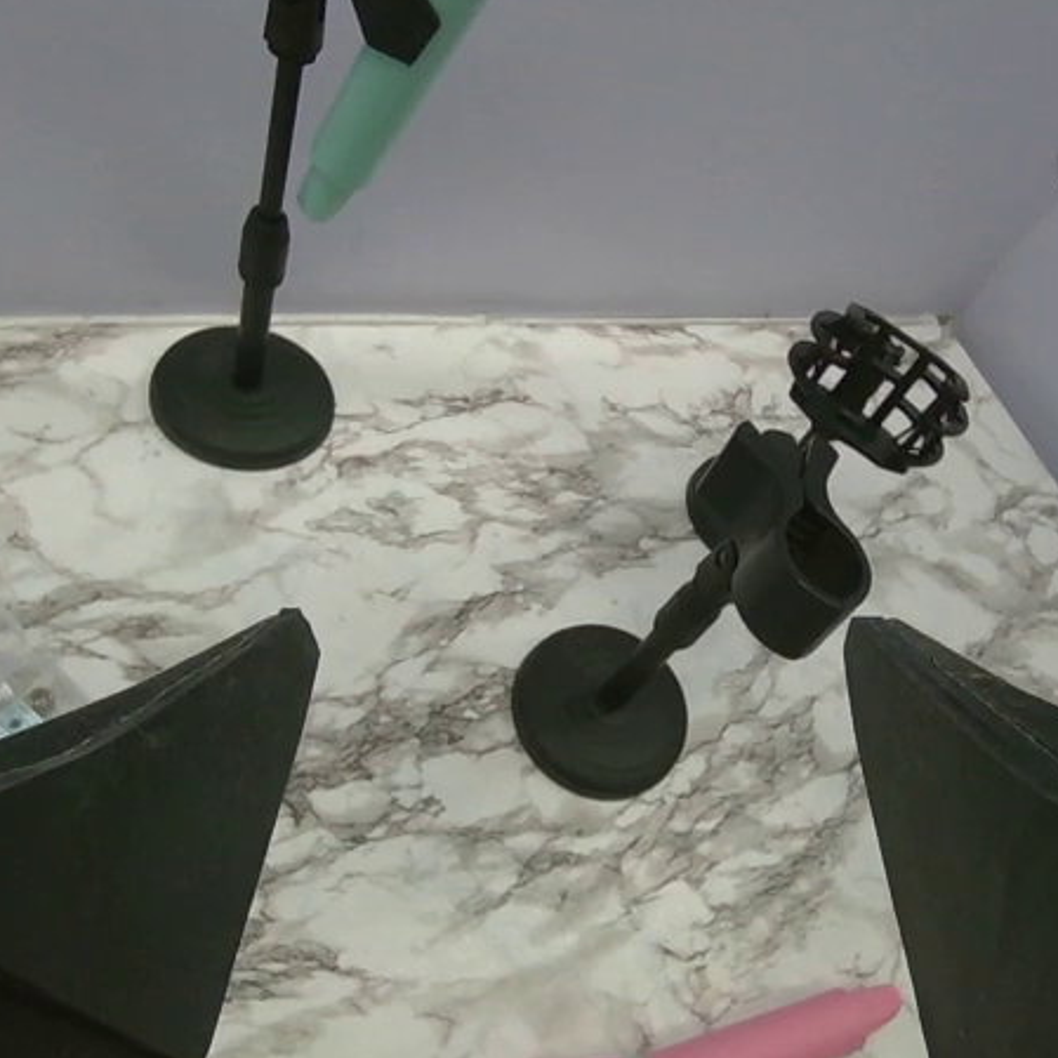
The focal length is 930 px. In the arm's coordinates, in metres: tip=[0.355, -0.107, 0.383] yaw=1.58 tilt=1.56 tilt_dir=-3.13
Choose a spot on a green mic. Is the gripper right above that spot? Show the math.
Green mic: at (394, 81)
Where the gripper would land: (310, 1044)
Gap right in the picture ≈ -0.066 m (measured in the arm's xy plane; from this camera angle, the point appears right of the landing spot)
Gap up in the picture ≈ 0.321 m
Picture right, in the arm's axes = (cos(yaw), sin(yaw)) = (cos(1.58), sin(1.58)) = (-0.009, 1.000)
Picture up, in the arm's axes = (-sin(yaw), cos(yaw)) = (-1.000, -0.009)
Move = gap right * picture right + gap up * picture up = -0.066 * (-0.009, 1.000) + 0.321 * (-1.000, -0.009) = (-0.320, -0.069) m
Target = tip + move = (0.355, -0.107) + (-0.320, -0.069) = (0.035, -0.176) m
Length of the move = sqrt((-0.320)^2 + (-0.069)^2) = 0.327 m
Lined up (within 0.02 m)? 0.327 >= 0.02, so no
